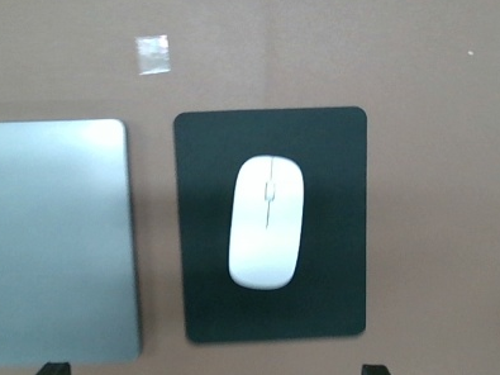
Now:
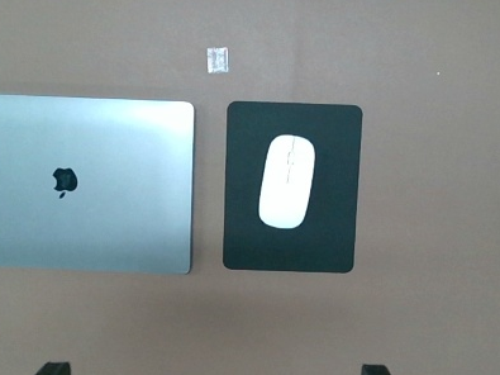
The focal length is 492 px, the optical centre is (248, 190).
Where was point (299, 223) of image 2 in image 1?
[288, 279]
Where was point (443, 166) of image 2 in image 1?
[481, 182]
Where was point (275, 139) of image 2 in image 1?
[245, 165]
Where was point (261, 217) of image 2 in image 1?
[233, 276]
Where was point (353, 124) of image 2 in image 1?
[355, 133]
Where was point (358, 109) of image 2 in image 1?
[361, 111]
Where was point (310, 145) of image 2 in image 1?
[296, 168]
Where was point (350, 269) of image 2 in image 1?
[361, 330]
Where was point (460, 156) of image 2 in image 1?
out of view
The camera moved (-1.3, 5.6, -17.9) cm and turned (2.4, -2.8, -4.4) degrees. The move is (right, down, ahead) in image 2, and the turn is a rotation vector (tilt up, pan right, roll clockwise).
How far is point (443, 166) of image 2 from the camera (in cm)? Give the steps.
In image 1: (481, 182)
Lens distortion: small
Without the rotation = (481, 182) rotated by (-2.4, 2.8, 4.4) degrees = (511, 222)
Disparity in x = 511 - 443 = 68 px
Pixels from centre = 511 - 248 = 263 px
Depth = (focal length * move right - pixels from centre * move ahead) / disparity = (492 * (-1.3) - 263 * (-17.9)) / 68 = (-639.6 - (-4707.7)) / 68 = 4068.1 / 68 = 59.8 cm
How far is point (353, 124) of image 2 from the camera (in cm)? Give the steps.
In image 1: (355, 133)
Lens distortion: small
Without the rotation = (355, 133) rotated by (-2.4, 2.8, 4.4) degrees = (383, 163)
Disparity in y = 163 - 124 = 39 px
Pixels from centre = 163 - 190 = -27 px
Depth = (focal length * move down - pixels from centre * move ahead) / disparity = (492 * 5.6 - (-27) * (-17.9)) / 39 = (2755.2 - 483.3) / 39 = 2271.9 / 39 = 58.3 cm
